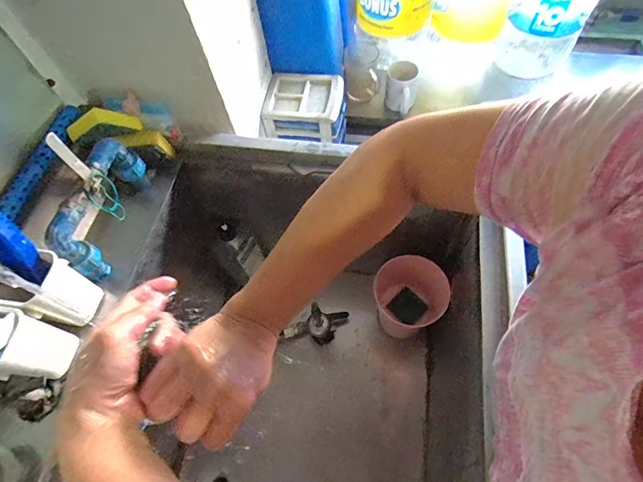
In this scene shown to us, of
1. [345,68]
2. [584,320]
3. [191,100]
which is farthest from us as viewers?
[345,68]

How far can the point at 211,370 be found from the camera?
0.288 metres

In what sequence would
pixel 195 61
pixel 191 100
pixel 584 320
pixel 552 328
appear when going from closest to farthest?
pixel 584 320
pixel 552 328
pixel 195 61
pixel 191 100

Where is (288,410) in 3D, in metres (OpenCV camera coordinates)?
(-0.073, 0.388, 0.848)

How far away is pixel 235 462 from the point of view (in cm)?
79.0

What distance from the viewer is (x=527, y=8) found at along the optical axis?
3.137 ft

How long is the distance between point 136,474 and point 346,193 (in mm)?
260

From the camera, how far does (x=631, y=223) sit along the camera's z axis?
193 mm

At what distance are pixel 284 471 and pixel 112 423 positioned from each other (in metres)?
0.639

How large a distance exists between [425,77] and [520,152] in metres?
1.170

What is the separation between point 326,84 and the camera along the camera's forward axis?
0.848 meters

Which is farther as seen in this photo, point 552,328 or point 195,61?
point 195,61

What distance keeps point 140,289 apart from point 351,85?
85.1 cm

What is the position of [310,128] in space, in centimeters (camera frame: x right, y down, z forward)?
(-2.3, -25.5, 83.3)

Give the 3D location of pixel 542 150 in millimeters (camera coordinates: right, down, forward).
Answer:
(142, -58, 229)

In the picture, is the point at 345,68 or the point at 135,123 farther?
the point at 345,68

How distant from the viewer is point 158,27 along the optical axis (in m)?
0.522

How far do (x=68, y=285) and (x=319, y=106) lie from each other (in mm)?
588

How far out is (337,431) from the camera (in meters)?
0.829

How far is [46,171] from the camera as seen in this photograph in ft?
1.911

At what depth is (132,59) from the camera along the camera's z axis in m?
0.571

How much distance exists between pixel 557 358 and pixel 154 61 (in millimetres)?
635

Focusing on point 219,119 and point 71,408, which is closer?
point 71,408
